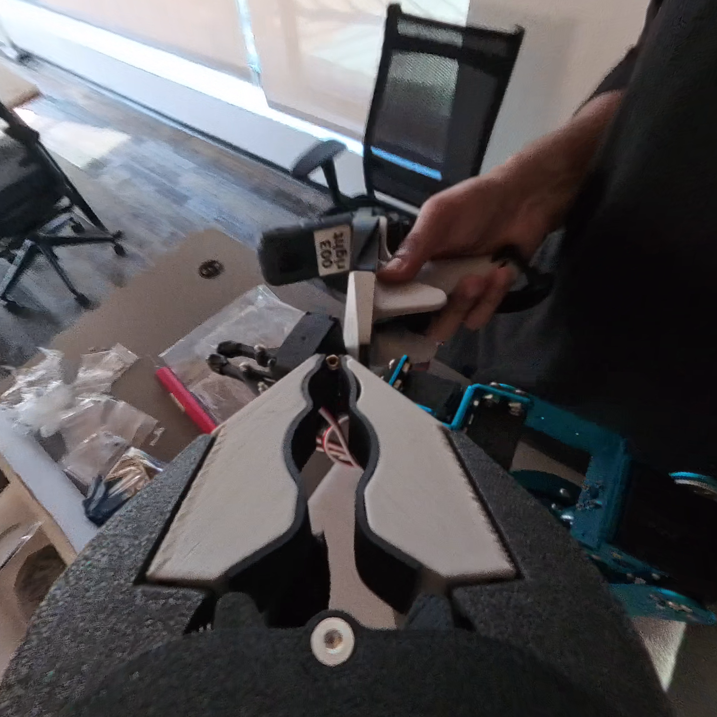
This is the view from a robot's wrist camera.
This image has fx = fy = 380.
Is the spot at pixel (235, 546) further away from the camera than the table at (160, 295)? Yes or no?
No
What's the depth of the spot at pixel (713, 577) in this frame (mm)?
~149 mm
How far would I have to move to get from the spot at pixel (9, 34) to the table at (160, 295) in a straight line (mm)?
~5266 mm
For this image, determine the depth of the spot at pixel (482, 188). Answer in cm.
~27.4 cm
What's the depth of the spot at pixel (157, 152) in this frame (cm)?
~273.6 cm
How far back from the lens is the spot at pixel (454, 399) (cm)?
~16.4 cm
